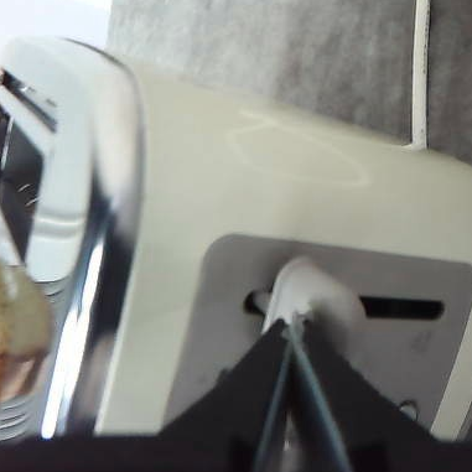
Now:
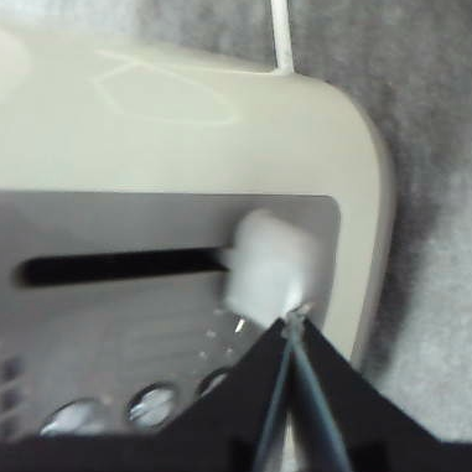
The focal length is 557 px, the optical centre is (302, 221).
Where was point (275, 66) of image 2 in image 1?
[409, 141]
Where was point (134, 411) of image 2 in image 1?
hidden
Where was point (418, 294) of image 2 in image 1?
out of view
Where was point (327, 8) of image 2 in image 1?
[465, 96]
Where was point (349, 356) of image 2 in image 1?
[466, 411]
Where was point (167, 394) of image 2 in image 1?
hidden
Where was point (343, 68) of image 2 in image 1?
out of view
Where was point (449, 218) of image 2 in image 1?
out of view
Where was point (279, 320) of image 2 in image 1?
on the gripper
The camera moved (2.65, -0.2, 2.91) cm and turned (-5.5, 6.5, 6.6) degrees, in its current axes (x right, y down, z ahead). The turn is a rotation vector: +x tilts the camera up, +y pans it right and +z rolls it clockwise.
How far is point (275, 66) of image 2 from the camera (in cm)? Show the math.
In image 1: (409, 141)
Lens distortion: small
Corrected for the turn = (409, 141) rotated by (5.5, -6.5, -6.6) degrees = (333, 79)
Disparity in x = 333 - 275 = 58 px
Pixels from centre = 333 - 302 = 31 px
Depth = (focal length * move right - pixels from centre * move ahead) / disparity = (557 * 2.65 - 31 * 2.91) / 58 = (1476.05 - 90.21) / 58 = 1385.84 / 58 = 23.9 cm
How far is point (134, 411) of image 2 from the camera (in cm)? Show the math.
In image 1: hidden, so can't triangulate
Estimated depth ~ 13.9 cm
